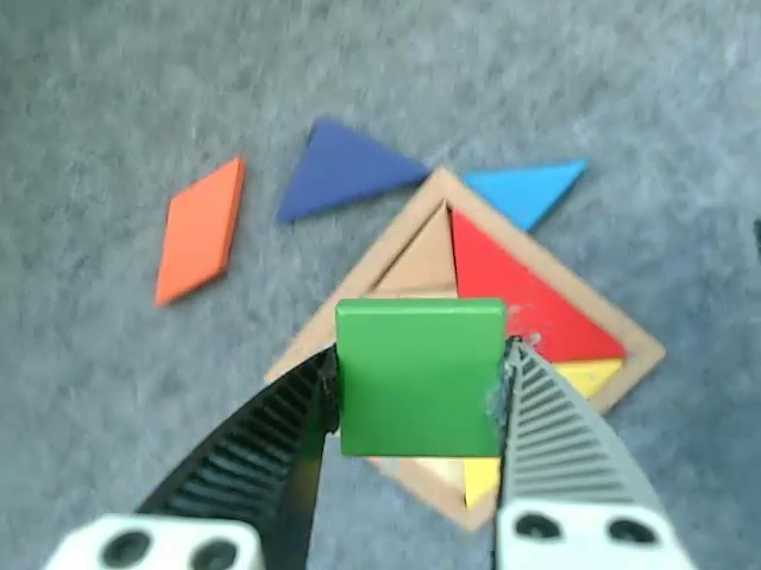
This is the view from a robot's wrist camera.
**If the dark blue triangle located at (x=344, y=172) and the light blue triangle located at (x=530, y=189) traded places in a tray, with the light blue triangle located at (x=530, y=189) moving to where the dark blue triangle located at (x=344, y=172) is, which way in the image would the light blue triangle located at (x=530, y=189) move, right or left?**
left

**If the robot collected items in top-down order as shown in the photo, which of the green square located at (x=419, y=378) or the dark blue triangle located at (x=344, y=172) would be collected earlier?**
the dark blue triangle

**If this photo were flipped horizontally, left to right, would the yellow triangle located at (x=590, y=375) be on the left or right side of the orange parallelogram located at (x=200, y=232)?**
left

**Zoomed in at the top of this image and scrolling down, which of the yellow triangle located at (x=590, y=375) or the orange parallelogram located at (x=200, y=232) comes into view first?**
the orange parallelogram

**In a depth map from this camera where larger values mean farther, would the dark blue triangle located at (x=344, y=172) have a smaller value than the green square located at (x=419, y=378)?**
no

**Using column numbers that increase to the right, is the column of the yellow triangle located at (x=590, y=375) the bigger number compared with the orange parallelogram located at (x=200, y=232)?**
yes

